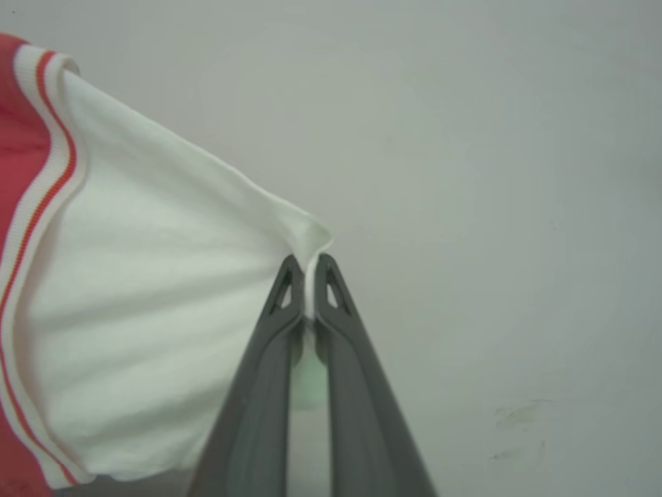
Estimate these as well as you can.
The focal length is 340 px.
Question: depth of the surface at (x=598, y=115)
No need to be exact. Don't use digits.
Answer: three hundred twenty-seven millimetres

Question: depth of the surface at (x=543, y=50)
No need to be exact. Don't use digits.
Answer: three hundred thirteen millimetres

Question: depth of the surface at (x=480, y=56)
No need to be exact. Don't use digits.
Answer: three hundred thirteen millimetres

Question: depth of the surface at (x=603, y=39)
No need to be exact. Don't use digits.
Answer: three hundred eleven millimetres

